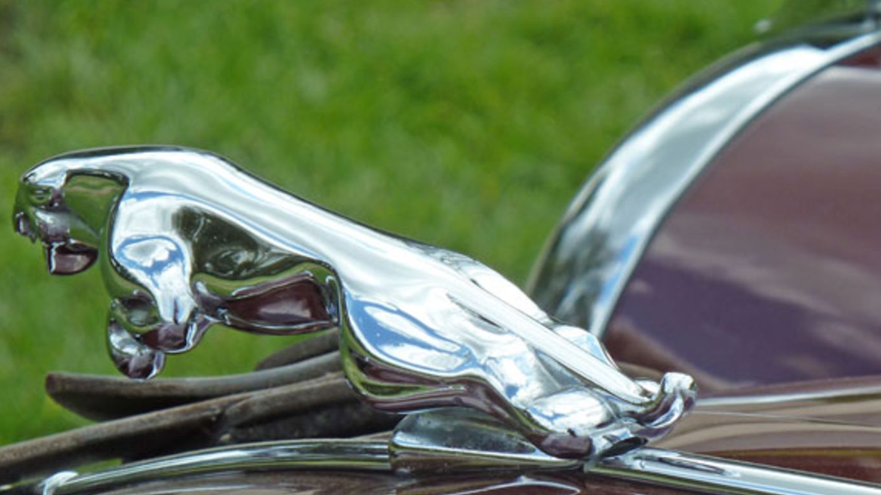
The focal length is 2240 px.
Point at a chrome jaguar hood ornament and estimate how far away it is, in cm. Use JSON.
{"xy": [325, 285], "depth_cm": 57.4}
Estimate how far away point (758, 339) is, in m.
0.789
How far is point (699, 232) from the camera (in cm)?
82.2
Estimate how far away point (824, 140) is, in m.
0.851
